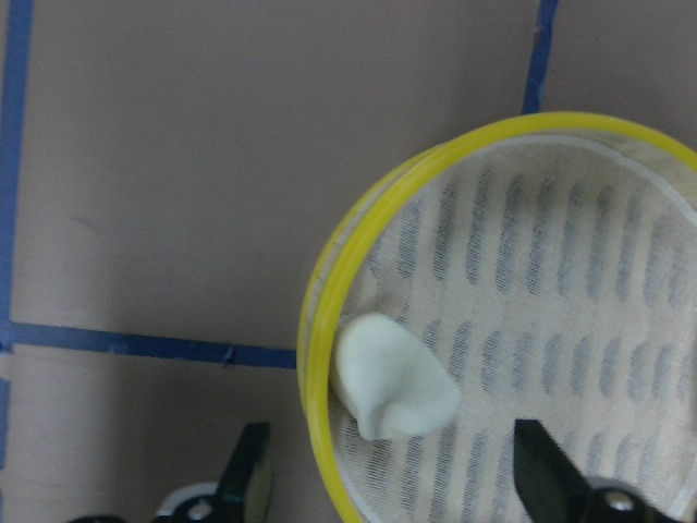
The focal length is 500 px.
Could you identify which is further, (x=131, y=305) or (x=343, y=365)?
(x=131, y=305)

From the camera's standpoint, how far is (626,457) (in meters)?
0.260

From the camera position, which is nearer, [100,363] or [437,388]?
[437,388]

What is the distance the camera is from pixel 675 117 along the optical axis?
0.911ft

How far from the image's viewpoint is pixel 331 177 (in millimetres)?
253

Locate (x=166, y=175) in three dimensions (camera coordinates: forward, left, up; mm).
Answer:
(242, 89, 42)

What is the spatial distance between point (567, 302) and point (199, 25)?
0.733 ft

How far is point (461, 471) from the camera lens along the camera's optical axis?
24.6cm

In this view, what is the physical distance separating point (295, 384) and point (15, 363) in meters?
0.133

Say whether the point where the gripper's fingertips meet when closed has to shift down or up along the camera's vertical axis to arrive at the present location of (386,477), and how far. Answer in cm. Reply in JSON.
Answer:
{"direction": "down", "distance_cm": 4.1}

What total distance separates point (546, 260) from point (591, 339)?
4.8 centimetres

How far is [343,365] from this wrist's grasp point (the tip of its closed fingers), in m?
0.050

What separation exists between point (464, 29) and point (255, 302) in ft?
0.571

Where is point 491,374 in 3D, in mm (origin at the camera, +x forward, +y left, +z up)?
(248, -69, -54)

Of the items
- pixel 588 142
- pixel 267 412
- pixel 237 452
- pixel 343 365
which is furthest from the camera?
pixel 267 412

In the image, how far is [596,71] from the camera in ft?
0.883

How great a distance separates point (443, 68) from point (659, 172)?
0.116m

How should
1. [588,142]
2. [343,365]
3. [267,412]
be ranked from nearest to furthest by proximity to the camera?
[343,365] < [588,142] < [267,412]

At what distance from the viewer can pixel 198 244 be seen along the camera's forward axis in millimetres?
247

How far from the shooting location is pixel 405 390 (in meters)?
0.210

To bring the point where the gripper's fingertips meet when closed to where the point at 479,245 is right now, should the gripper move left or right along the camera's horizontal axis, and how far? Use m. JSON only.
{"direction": "right", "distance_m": 0.049}

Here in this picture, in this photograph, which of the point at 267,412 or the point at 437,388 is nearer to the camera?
the point at 437,388

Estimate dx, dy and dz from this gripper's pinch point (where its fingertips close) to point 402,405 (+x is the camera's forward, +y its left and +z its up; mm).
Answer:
(49, -9, -1)

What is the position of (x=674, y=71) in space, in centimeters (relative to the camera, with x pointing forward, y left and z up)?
(27.6, -17.7, 10.6)

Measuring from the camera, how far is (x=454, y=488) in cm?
24.5

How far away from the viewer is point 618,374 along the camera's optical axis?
25.8 cm
